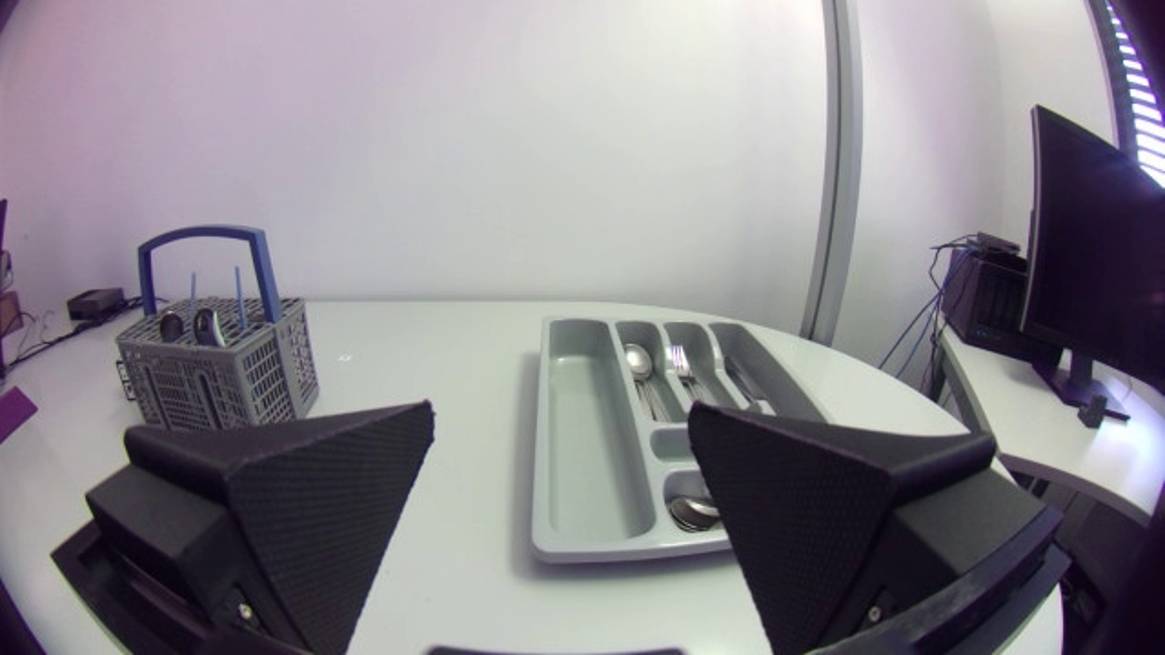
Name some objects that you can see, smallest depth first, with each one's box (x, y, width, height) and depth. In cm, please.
metal spoon: [668, 497, 53, 34]; 26.8 cm
gray cutlery tray: [532, 318, 293, 244]; 34.1 cm
metal spoon: [624, 344, 33, 76]; 51.5 cm
metal fork: [670, 346, 38, 56]; 53.2 cm

